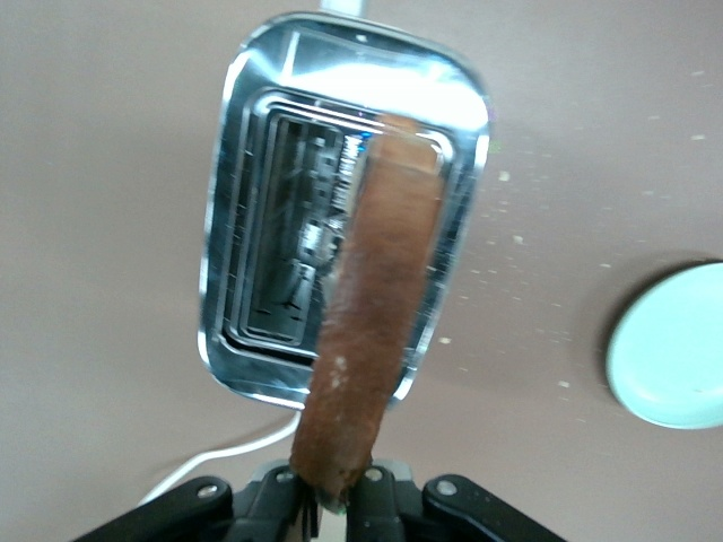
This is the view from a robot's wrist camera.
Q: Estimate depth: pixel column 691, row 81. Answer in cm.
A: 39.0 cm.
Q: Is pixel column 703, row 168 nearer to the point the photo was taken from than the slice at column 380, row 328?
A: Nope.
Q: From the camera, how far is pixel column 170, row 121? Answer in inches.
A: 16.3 in.
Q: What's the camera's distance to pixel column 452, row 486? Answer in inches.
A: 4.3 in.
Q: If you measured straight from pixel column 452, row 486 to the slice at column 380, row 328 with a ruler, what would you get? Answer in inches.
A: 2.0 in.
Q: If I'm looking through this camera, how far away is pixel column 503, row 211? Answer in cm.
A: 43.6 cm.
